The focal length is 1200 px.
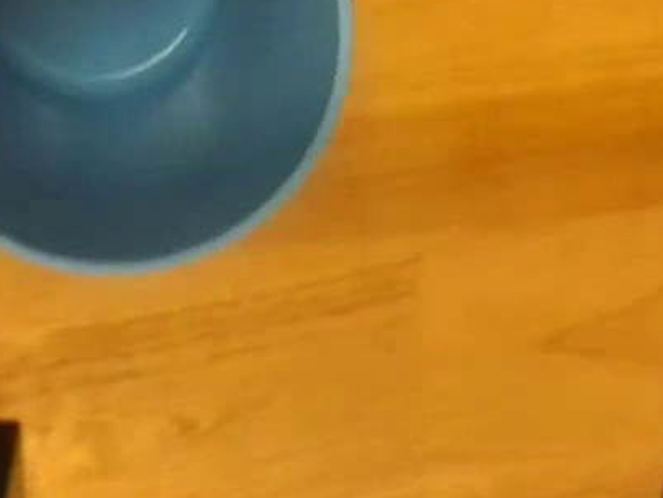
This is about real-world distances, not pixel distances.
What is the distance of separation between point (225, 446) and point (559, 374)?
9.8 centimetres

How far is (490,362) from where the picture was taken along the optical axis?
1.158 feet

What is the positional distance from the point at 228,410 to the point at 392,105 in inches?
3.78

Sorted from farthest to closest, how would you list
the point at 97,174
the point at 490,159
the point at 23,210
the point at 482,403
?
the point at 482,403 > the point at 490,159 > the point at 97,174 > the point at 23,210

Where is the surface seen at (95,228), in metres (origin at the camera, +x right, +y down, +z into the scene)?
(-0.043, -0.004, 0.218)

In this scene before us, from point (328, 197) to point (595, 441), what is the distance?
4.57 inches

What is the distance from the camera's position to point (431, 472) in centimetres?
36.4

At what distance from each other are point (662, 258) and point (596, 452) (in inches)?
2.48

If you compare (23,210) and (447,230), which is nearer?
(23,210)

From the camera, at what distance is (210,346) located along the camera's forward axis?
1.085 feet

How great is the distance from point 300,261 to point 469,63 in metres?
0.066

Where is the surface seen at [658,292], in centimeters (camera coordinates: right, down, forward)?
(8.9, 1.3, 35.6)

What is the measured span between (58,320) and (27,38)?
8.4 centimetres

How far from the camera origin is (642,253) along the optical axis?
0.350m

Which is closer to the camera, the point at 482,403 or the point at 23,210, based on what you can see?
the point at 23,210

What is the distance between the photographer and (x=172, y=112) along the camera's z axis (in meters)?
0.263

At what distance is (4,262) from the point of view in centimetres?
30.8

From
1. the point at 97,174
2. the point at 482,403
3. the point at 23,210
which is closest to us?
the point at 23,210

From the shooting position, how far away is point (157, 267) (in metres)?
0.208

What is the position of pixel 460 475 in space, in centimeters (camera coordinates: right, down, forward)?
(3.7, 6.8, 36.6)

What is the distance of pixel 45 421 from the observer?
1.077ft

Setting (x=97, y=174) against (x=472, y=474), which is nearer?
(x=97, y=174)

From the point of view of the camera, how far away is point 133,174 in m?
0.243
